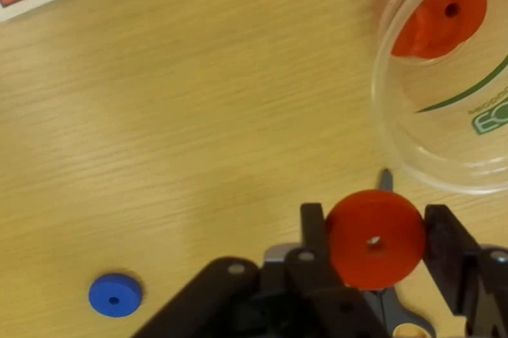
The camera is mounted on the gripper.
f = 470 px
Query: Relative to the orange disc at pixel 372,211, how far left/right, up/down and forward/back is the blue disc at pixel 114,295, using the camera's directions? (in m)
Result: left 0.158m, then down 0.079m, then forward 0.188m
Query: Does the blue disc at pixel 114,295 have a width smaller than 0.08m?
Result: yes
